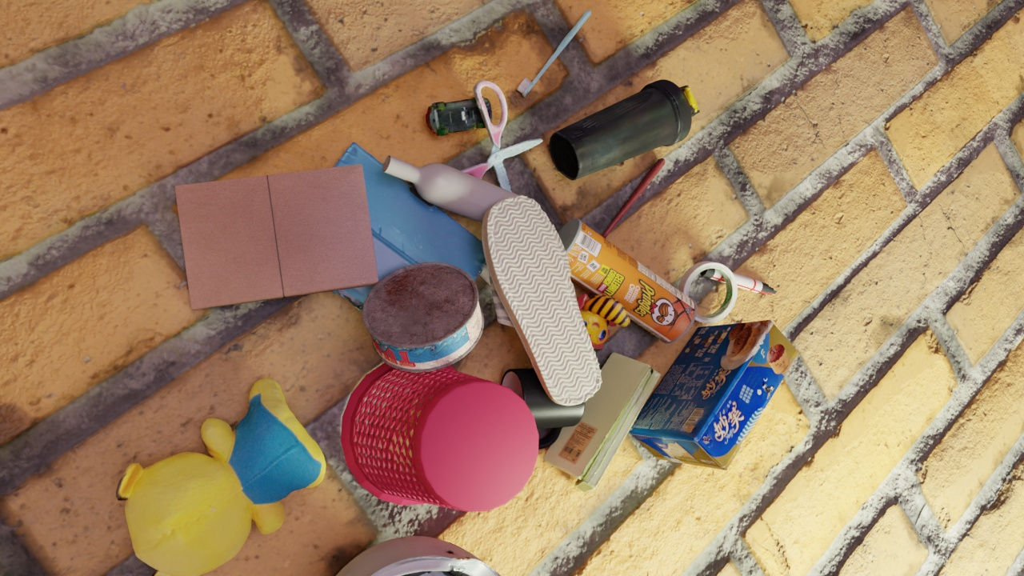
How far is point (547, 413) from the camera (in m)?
0.92
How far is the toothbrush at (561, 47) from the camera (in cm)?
105.1
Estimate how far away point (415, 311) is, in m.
0.80
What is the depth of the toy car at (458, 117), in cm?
96.4
